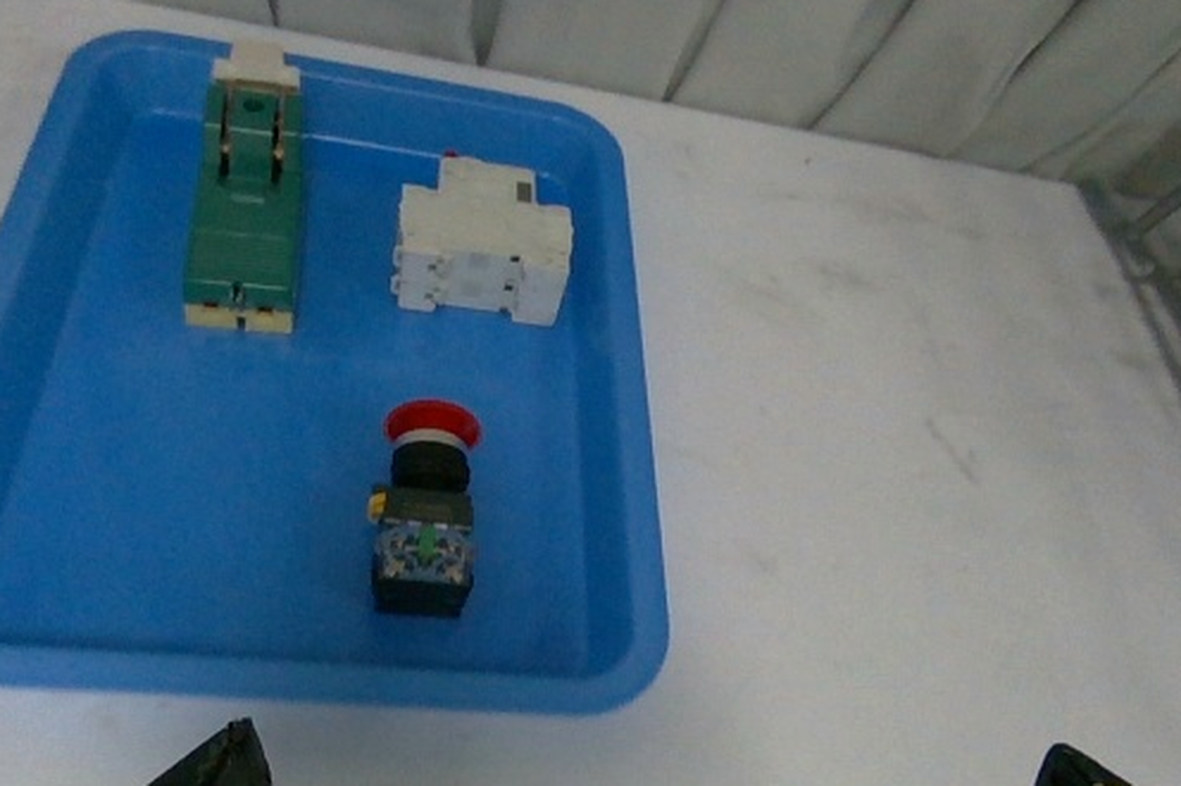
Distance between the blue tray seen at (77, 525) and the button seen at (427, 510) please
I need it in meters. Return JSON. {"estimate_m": 0.129}
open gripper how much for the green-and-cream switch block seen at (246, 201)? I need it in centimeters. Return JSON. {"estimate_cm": 4.3}
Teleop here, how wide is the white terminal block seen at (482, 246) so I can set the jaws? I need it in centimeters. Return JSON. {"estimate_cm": 7.5}
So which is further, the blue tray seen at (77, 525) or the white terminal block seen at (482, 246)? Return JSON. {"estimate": "white terminal block"}
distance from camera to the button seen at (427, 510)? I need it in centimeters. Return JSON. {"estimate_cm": 34.3}
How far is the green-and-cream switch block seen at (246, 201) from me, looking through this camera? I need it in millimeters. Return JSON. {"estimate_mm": 399}
